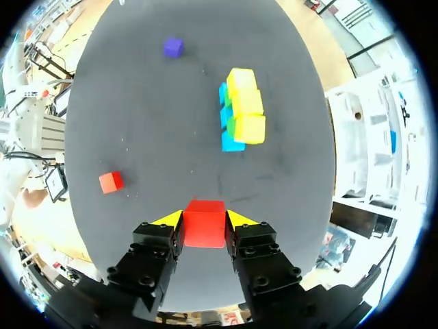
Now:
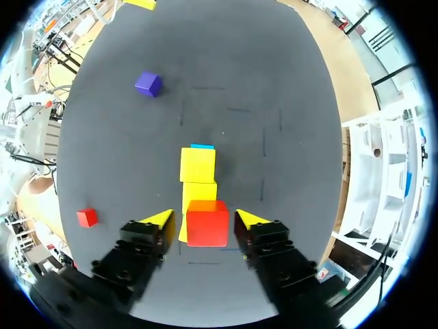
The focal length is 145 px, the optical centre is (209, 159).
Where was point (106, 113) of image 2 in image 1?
[129, 75]
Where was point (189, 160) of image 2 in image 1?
[241, 76]
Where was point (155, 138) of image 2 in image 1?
[185, 86]
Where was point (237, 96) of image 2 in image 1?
[244, 57]
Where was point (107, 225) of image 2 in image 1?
[136, 185]
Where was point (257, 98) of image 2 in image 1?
[258, 58]
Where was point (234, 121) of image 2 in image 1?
hidden
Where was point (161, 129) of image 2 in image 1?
[190, 80]
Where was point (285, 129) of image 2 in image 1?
[281, 79]
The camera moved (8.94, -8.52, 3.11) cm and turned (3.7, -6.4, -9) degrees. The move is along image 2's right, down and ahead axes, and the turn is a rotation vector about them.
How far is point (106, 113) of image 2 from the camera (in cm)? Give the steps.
In image 1: (129, 75)
Lens distortion: too large to triangulate
Depth by eye ≈ 21.3 cm
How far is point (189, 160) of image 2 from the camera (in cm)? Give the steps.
In image 1: (241, 76)
Lens distortion: too large to triangulate
Depth by eye ≈ 12.6 cm
